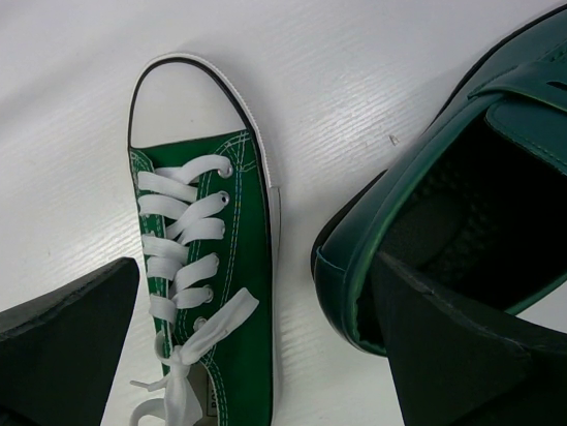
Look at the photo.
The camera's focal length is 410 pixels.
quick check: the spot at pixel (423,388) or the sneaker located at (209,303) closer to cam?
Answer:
the spot at pixel (423,388)
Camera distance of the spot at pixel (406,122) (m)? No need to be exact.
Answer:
0.26 m
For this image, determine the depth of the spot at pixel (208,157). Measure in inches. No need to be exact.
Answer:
9 in
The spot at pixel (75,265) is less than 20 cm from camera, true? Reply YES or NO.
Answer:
NO
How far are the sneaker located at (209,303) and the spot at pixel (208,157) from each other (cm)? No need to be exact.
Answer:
8 cm
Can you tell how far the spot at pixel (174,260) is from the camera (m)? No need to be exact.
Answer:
0.21 m
